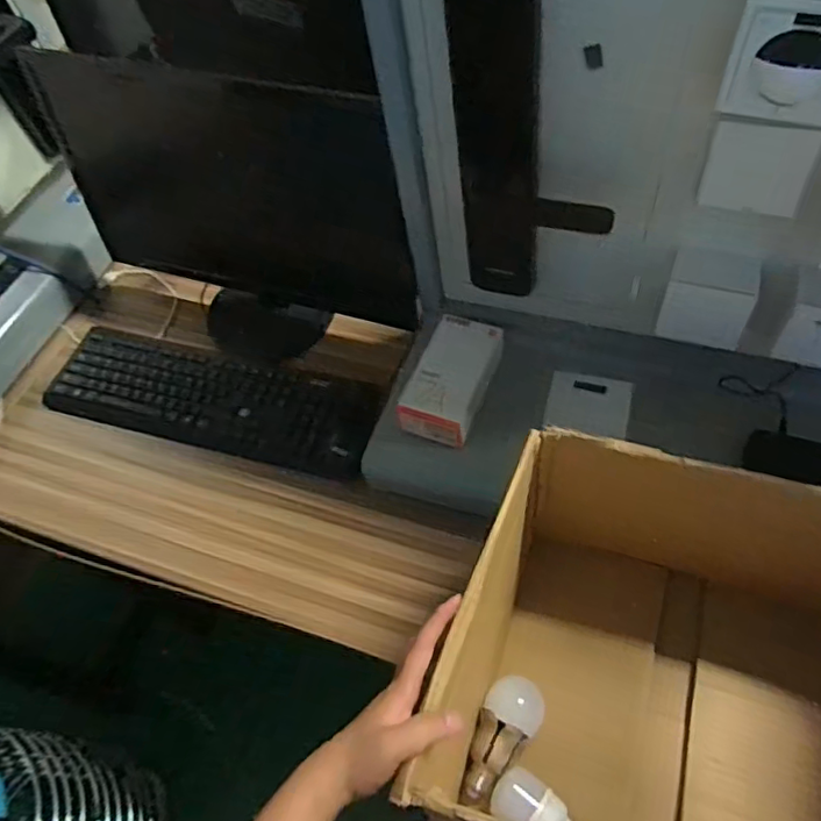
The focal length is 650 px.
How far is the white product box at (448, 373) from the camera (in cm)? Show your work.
Edges: (471, 320), (422, 439)
Physical size ~ 15.7 cm
Size in the image = sqrt((471 - 422)**2 + (439 - 320)**2) = 129 px
Depth = focal length * physical size / size in the image = 650 * 15.7 / 129 = 79.1 cm
